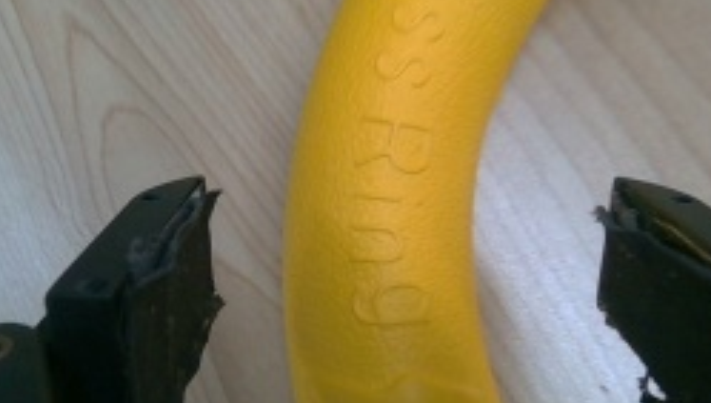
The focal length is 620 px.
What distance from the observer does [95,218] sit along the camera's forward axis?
0.533 feet

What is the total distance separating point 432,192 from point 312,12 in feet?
0.25

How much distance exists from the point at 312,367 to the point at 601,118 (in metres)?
0.10

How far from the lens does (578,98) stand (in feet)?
0.53

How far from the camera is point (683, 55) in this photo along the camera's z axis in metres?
0.16

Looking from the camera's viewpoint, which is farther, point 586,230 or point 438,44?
point 586,230

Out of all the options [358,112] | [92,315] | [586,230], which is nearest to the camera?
[92,315]

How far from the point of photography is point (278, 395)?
152mm

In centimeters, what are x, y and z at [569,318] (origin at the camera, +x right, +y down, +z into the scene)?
(5.2, 2.8, 15.2)

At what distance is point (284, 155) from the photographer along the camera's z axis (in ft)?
0.53

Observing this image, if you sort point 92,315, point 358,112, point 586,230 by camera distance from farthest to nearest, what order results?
point 586,230 → point 358,112 → point 92,315

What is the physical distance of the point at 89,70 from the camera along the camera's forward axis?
170mm

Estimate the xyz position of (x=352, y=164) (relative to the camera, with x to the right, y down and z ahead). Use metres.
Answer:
(-0.001, -0.007, 0.118)

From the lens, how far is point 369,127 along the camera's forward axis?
119mm

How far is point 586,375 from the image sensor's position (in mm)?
149

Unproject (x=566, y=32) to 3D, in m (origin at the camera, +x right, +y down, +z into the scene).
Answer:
(0.056, -0.045, 0.164)

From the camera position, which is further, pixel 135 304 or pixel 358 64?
pixel 358 64

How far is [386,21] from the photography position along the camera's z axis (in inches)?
4.83

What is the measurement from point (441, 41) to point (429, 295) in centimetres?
5.0

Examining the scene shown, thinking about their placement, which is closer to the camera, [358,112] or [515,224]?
[358,112]

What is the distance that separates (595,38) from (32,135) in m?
0.15

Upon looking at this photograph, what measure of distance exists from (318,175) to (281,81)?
5.5 centimetres

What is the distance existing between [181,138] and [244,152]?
0.058ft
